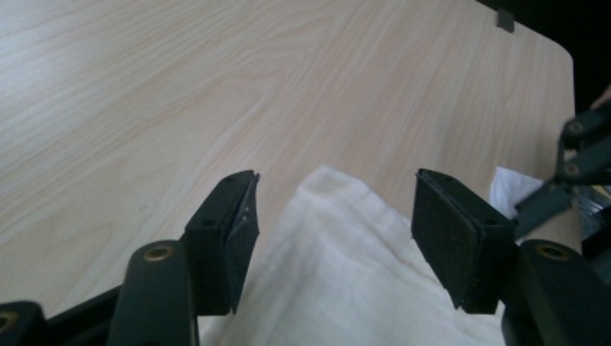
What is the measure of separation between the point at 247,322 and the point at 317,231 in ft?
0.183

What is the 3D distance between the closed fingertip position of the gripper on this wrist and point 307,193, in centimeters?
6.4

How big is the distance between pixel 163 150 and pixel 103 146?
30mm

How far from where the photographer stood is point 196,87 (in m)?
0.198

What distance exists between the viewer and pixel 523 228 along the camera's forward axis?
16.2 centimetres

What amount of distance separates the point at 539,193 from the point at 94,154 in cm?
23.3

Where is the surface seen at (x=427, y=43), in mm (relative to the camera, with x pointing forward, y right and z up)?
(293, 114, 122)

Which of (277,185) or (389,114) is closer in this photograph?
(277,185)

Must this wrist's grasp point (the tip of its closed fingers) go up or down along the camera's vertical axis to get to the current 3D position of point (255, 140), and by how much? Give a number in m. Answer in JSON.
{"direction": "up", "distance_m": 0.027}

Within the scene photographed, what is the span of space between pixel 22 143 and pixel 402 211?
0.204m

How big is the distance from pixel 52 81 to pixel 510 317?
0.762 ft

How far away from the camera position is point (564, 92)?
12.00 inches

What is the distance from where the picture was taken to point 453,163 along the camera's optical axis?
8.54 inches

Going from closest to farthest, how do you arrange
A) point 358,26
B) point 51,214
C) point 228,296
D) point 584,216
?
point 228,296 → point 51,214 → point 584,216 → point 358,26

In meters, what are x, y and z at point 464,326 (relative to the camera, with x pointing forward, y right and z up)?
(0.158, 0.081, -0.078)

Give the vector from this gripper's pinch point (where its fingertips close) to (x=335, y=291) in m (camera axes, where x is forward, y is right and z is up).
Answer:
(0.038, 0.005, -0.050)

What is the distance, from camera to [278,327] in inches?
5.40

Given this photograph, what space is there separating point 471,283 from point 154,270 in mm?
70

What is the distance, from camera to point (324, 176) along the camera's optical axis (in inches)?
7.31

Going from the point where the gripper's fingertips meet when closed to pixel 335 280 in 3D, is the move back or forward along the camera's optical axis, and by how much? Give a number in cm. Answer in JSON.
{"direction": "forward", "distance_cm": 4.1}

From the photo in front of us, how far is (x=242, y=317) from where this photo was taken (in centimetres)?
13.6

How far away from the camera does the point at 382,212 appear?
0.598 ft

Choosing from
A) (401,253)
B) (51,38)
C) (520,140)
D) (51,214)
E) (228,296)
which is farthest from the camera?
(520,140)

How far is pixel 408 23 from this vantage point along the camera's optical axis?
1.002 ft

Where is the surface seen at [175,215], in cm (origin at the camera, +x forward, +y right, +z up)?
(15.2, -6.4, -2.1)

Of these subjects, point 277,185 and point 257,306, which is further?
point 277,185

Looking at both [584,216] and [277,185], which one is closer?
[277,185]
